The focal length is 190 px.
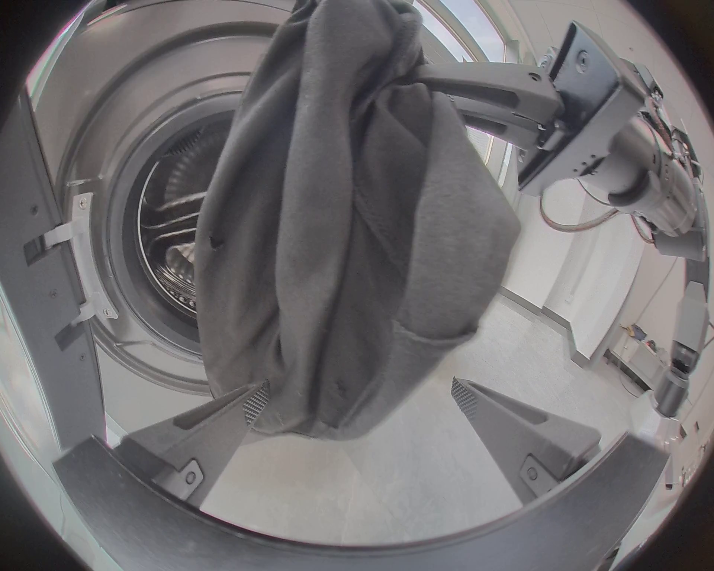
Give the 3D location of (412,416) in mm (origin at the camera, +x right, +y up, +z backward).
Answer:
(173, -413, -515)

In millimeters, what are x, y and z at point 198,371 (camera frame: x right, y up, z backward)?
(-214, -119, -201)

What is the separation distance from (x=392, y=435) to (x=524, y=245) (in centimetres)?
234.1

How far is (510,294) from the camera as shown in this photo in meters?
1.944

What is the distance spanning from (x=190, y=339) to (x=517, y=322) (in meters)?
2.050

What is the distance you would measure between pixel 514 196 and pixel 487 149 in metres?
0.552

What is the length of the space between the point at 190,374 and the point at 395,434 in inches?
20.51

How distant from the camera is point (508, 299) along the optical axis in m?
1.948

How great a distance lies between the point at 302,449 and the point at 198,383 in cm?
32.2

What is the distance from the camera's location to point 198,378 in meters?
0.202

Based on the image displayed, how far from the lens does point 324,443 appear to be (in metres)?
0.396

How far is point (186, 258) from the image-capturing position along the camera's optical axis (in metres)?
0.372

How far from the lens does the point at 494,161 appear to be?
1.399m

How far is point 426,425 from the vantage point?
49.1cm

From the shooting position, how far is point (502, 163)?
1.398m

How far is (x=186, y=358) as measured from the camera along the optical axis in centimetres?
18.7

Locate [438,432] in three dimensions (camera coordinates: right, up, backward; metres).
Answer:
(0.247, -0.454, -0.468)
